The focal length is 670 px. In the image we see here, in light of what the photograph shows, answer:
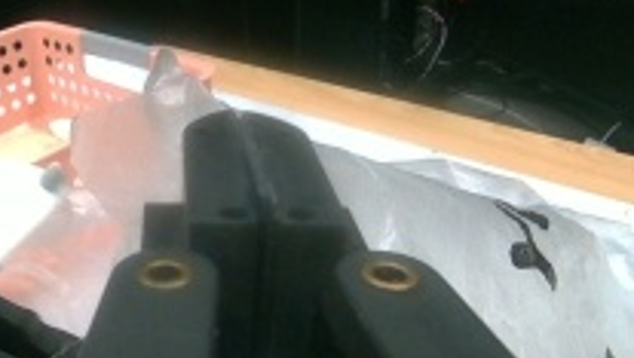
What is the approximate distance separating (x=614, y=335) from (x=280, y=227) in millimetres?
291

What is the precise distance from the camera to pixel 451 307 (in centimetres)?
7.1

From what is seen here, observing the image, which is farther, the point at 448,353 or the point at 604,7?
the point at 604,7

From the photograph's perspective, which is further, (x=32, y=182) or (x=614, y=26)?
(x=614, y=26)

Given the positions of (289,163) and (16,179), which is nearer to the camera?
(289,163)

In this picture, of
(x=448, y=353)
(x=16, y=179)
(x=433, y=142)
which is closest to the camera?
(x=448, y=353)

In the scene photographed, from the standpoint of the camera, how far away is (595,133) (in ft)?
5.87

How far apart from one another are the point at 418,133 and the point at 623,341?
0.24 meters

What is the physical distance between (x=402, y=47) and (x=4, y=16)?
1109mm

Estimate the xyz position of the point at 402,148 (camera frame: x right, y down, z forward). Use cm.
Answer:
(5.9, -2.3, 50.5)

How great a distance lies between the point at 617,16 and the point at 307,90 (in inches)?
52.11

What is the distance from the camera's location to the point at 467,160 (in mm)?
491

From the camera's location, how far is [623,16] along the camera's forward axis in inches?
66.08

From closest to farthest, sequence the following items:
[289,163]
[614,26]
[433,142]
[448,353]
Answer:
[448,353] < [289,163] < [433,142] < [614,26]

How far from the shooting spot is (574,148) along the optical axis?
0.51m

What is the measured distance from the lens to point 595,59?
1.76 metres

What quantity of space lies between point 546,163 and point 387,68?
1467 mm

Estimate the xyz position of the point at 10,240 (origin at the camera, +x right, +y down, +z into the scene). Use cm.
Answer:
(-6.4, 1.3, 13.1)

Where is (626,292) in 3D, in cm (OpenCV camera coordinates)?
(14.3, 5.3, 35.2)

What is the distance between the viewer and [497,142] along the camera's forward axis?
0.52 metres

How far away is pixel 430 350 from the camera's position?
64mm

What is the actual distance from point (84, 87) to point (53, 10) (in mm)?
998

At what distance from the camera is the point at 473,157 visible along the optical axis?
0.49 metres
